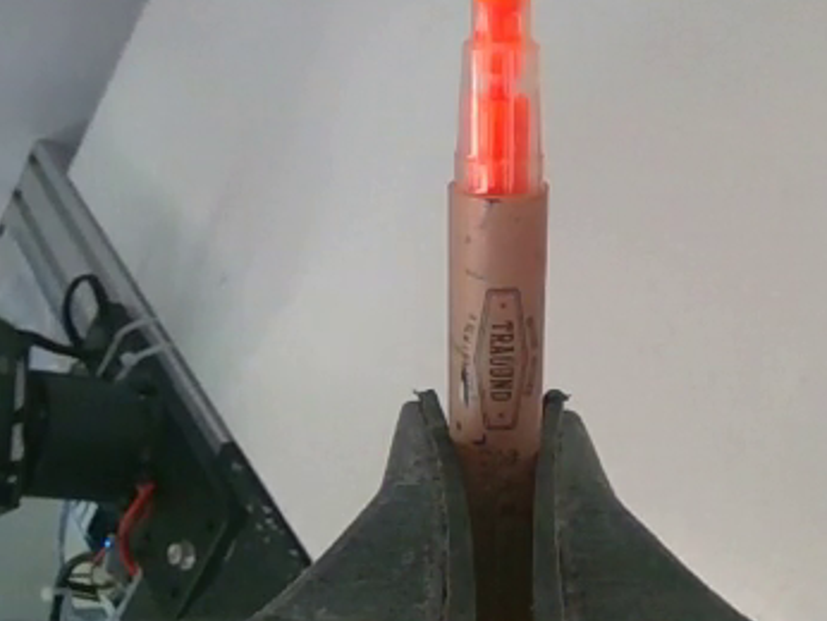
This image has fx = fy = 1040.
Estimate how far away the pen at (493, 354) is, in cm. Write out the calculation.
Real size ≈ 1.0 cm
Edges: (450, 354), (541, 355)
Size in pixels = sqrt((541 - 450)^2 + (355 - 354)^2) = 91 px
Depth = focal length * real size / size in pixels = 1040 * 1.0 / 91 = 11.4 cm
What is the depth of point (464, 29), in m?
0.441
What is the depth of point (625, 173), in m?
0.363
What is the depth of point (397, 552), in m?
0.090
